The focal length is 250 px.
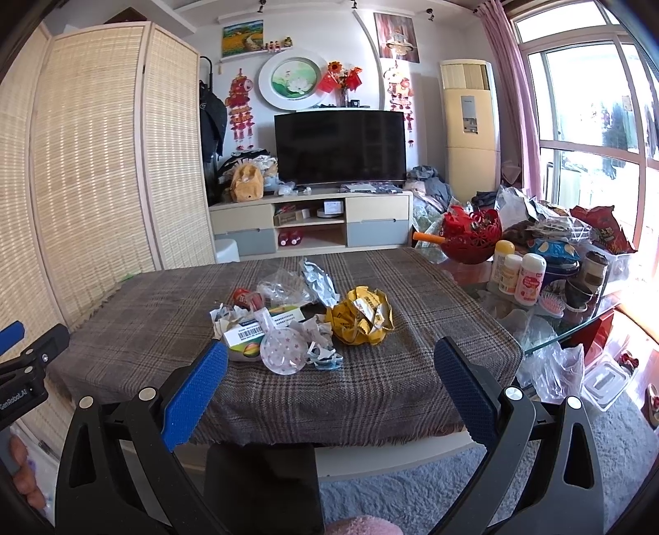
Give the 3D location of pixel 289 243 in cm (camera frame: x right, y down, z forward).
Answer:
(-28.9, -20.9, 186.7)

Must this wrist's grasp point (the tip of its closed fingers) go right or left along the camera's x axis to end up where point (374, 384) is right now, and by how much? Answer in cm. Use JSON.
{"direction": "right", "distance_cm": 5.8}

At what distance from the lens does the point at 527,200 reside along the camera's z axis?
22.90 inches

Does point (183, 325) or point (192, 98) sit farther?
point (192, 98)

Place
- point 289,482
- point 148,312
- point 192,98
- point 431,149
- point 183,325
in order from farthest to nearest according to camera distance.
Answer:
point 431,149, point 192,98, point 148,312, point 183,325, point 289,482

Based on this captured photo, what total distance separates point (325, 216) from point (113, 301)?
1487 mm

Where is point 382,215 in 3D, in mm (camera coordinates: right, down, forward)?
(372, -389, 1719)

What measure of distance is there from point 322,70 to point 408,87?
0.792 metres

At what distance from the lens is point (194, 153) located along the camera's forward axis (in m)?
1.067

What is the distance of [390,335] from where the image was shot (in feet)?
1.298

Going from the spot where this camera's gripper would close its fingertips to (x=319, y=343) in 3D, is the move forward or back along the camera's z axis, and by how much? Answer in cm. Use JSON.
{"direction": "forward", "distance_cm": 21.2}

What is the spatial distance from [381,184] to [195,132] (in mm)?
1384

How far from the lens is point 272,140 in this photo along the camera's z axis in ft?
6.404

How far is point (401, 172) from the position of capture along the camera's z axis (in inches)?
78.41

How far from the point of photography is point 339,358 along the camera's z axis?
0.334m

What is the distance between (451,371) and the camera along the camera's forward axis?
8.8 cm

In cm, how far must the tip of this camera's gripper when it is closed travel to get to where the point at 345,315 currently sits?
25.1

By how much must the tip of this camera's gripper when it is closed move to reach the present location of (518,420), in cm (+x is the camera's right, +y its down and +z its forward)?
(5.4, 0.7, -8.1)

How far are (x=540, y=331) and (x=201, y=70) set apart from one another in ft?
9.304

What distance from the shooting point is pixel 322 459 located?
462 mm

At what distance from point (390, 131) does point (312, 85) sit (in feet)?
2.617

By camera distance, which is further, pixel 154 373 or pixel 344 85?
pixel 344 85

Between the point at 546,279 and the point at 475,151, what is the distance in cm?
168.4

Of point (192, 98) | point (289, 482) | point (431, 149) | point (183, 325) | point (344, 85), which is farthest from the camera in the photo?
point (431, 149)

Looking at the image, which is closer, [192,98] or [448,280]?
[448,280]

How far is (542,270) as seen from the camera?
15.13 inches

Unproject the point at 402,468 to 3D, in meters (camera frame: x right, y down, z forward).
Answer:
(0.180, 0.484, 0.461)
